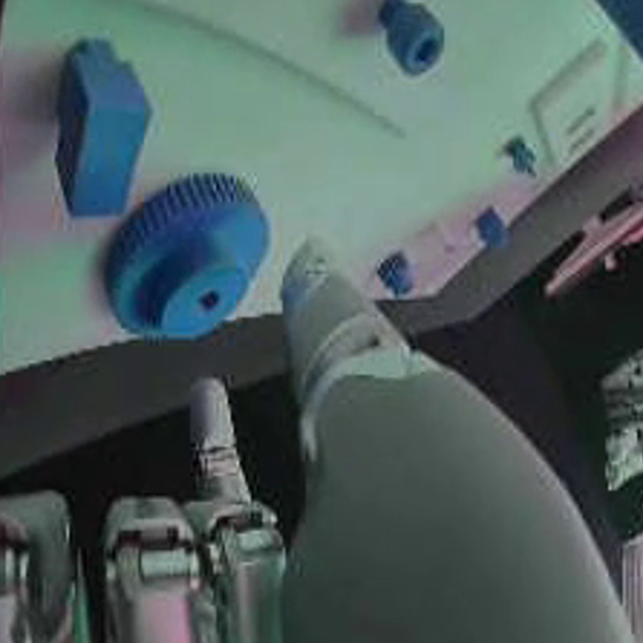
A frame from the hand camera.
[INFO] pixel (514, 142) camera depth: 22.1 centimetres
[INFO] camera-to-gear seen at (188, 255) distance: 12.0 centimetres
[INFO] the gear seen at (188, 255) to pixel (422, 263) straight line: 23.1 centimetres
